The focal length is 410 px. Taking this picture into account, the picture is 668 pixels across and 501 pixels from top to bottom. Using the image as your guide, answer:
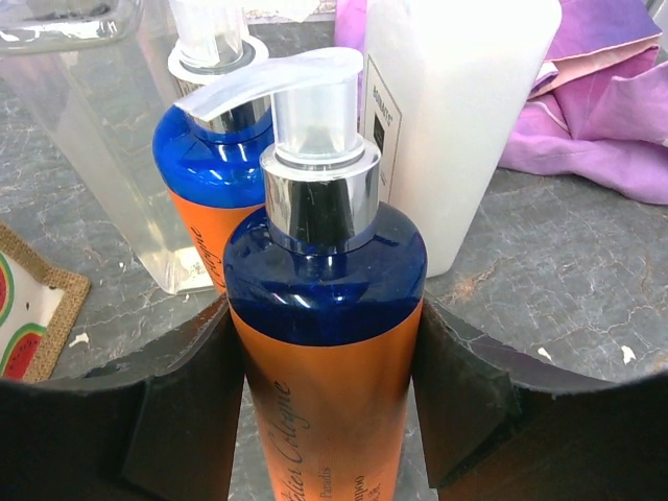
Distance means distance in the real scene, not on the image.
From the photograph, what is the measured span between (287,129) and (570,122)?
317 millimetres

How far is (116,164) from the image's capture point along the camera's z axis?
0.161m

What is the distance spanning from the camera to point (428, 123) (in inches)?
5.90

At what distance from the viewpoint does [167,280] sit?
9.44 inches

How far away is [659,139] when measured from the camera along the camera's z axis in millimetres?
253

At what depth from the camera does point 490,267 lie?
0.862ft

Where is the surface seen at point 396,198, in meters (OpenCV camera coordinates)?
(0.030, -0.025, 0.195)

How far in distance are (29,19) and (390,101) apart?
0.411ft

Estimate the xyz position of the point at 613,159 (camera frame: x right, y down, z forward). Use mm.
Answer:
(193, -64, 279)

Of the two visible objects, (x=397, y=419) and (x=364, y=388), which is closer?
(x=364, y=388)

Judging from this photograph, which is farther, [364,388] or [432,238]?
[432,238]

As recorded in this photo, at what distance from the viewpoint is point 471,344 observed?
3.54 inches

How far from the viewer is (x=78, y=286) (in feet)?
0.831

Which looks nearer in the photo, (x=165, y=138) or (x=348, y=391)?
(x=348, y=391)

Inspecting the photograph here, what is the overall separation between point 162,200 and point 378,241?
0.413ft

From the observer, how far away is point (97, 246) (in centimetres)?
27.3

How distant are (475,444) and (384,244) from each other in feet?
0.154

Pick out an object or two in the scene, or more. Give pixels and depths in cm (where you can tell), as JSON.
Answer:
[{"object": "clear bottle", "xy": [94, 125]}, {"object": "white bottle", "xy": [449, 115], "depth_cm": 14.7}, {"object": "orange pump bottle", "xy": [324, 344], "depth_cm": 9.4}]
